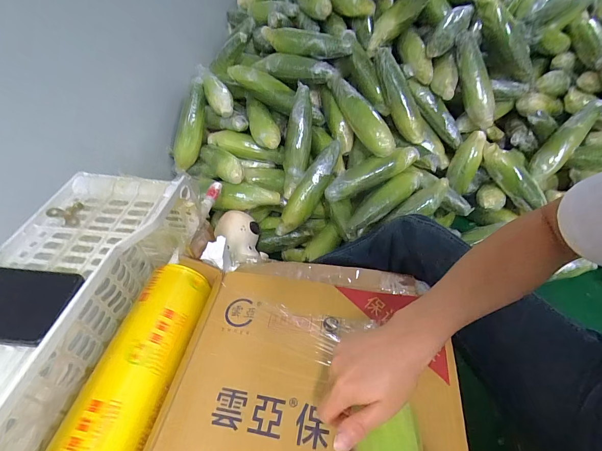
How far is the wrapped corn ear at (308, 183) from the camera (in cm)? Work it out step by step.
Endpoints: (337, 141), (280, 235)
Real size ≈ 27.2 cm
Size in the image = √((337 - 280)² + (235 - 141)²) = 110 px
Focal length ≈ 320 px
Depth = focal length · real size / size in the image = 320 · 27.2 / 110 = 79.1 cm
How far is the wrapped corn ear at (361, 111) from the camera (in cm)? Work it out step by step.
Endpoints: (331, 79), (390, 154)
Real size ≈ 22.8 cm
Size in the image = √((390 - 331)² + (154 - 79)²) = 95 px
Depth = focal length · real size / size in the image = 320 · 22.8 / 95 = 76.8 cm
